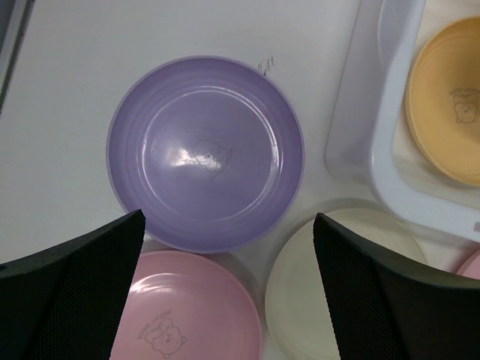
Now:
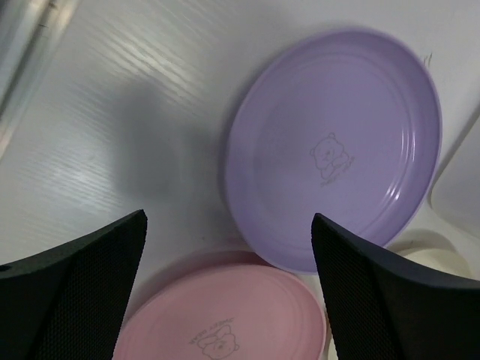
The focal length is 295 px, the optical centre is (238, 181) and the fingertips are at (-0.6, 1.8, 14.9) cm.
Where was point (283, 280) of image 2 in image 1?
[197, 263]
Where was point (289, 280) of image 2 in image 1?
[201, 262]
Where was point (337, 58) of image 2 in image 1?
[188, 82]
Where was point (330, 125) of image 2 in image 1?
[200, 131]
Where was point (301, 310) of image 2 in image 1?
[228, 292]
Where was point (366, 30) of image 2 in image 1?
[202, 57]
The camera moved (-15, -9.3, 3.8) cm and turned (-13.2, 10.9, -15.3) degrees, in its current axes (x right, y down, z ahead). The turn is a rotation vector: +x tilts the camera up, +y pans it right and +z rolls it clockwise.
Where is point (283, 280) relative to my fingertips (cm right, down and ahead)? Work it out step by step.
In image 1: (197, 263)
Lens distortion: small
With the camera's turn undone = (197, 263) rotated by (13.2, -10.9, 15.3) degrees = (128, 175)
Disparity in x = 128 - 283 = -155 px
Pixels from centre = 128 - 238 = -110 px
Depth = (focal length · move right - pixels from centre · move ahead) / disparity = (295 · (-15) - (-110) · 3.8) / (-155) = (-4425 - (-418)) / (-155) = -4007 / (-155) = 25.9 cm
Right of the camera = (x - centre x) · depth / focal length = (283 - 238) · 25.9 / 295 = 4.0 cm
Down from the camera = (y - centre y) · depth / focal length = (280 - 181) · 25.9 / 295 = 8.7 cm
Offset = (right, down, depth) - fingertips = (4.0, 8.7, 25.9) - (-0.6, 1.8, 14.9) = (4.6, 6.9, 11.0) cm
Would the fingertips close on that exact spot? no
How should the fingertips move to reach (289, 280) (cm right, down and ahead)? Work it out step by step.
In image 1: (201, 262)
Lens distortion: small
With the camera's turn undone = (201, 262) rotated by (13.2, -10.9, 15.3) degrees = (133, 175)
Disparity in x = 133 - 289 = -156 px
Pixels from centre = 133 - 238 = -105 px
Depth = (focal length · move right - pixels from centre · move ahead) / disparity = (295 · (-15) - (-105) · 3.8) / (-156) = (-4425 - (-399)) / (-156) = -4026 / (-156) = 25.8 cm
Right of the camera = (x - centre x) · depth / focal length = (289 - 238) · 25.8 / 295 = 4.5 cm
Down from the camera = (y - centre y) · depth / focal length = (280 - 181) · 25.8 / 295 = 8.7 cm
Offset = (right, down, depth) - fingertips = (4.5, 8.7, 25.8) - (-0.6, 1.8, 14.9) = (5.1, 6.9, 10.9) cm
Would the fingertips close on that exact spot? no
